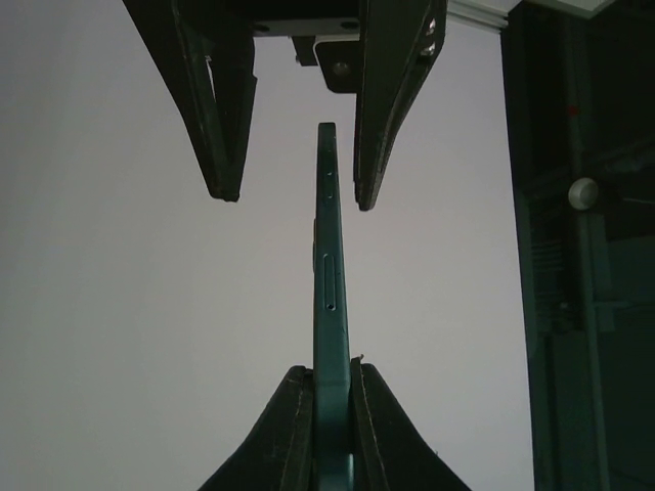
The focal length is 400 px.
Tell me the distance between pixel (639, 46) and pixel (517, 53). (Unit: mm) No need to be exact. Return JSON.
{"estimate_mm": 560}

Need the closer of pixel (161, 341) and pixel (517, 53) to the camera. Return JSON.
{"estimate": "pixel (161, 341)"}

Pick the farther one: pixel (317, 265) or pixel (598, 457). Return JSON.
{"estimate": "pixel (598, 457)"}

depth from camera for pixel (639, 46)
(Unit: mm) No need to be exact. Return JSON.
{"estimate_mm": 1711}

Find the depth of pixel (99, 143). (Unit: mm) No need to be exact. Return JSON.
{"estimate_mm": 537}

